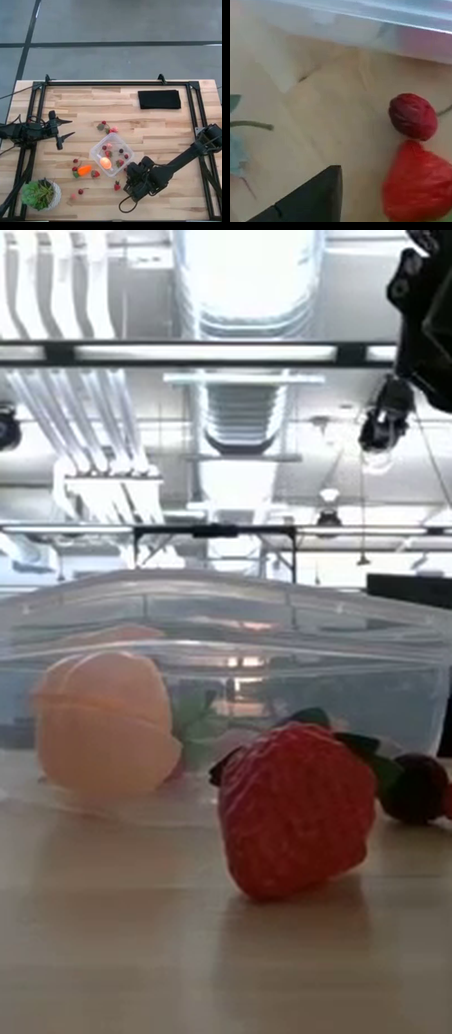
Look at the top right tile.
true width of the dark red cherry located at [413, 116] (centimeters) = 2.3
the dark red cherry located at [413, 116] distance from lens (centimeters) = 12.3
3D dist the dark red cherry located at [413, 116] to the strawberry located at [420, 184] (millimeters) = 28
